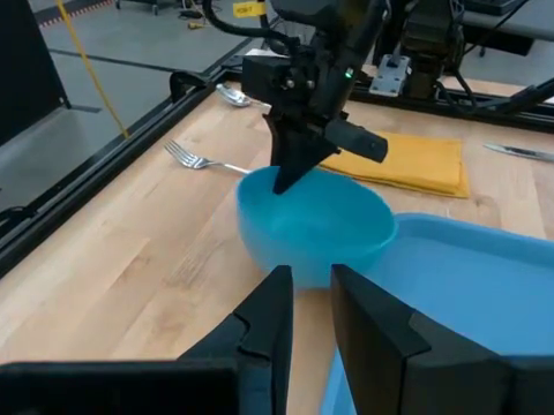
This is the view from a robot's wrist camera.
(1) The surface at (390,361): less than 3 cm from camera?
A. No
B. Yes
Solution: A. No
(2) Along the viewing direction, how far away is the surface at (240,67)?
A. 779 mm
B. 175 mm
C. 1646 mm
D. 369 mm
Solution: A. 779 mm
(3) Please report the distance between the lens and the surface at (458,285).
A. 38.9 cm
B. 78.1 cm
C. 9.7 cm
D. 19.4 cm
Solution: A. 38.9 cm
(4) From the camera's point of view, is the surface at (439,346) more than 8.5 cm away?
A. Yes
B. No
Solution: B. No
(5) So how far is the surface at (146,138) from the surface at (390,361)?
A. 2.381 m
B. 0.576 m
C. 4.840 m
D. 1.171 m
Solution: B. 0.576 m
